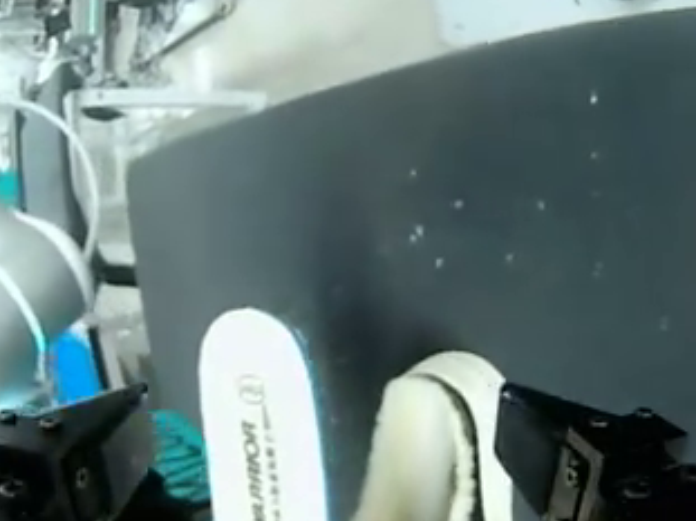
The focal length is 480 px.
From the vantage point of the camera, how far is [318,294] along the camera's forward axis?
38.3cm

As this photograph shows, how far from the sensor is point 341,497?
0.414 metres

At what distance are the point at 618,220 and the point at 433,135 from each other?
0.405ft

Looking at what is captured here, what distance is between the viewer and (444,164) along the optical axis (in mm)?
278

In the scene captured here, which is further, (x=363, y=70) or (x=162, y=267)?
(x=363, y=70)

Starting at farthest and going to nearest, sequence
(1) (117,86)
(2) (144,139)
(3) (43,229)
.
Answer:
(1) (117,86), (2) (144,139), (3) (43,229)

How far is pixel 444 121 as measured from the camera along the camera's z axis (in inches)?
10.71

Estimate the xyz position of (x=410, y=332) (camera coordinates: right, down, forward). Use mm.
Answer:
(43, 49, 321)

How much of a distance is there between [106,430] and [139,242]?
65.7 cm

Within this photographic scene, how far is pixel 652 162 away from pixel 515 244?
3.56 inches

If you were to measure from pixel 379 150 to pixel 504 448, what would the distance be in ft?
0.791

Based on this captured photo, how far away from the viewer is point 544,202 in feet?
0.776

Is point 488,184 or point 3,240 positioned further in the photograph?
point 3,240

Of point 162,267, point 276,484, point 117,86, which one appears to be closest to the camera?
point 276,484

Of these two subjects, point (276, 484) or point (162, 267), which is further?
point (162, 267)

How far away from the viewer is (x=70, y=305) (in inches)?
13.43

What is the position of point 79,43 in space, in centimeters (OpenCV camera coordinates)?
(-175.8, -140.9, 250.9)

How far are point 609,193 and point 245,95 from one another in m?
1.487

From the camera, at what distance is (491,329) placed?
275 millimetres

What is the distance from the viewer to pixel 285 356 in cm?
16.7

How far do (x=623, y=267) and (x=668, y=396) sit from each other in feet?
0.245

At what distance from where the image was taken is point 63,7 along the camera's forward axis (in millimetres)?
2375

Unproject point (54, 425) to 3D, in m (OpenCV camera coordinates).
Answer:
(-0.052, 0.031, 0.070)
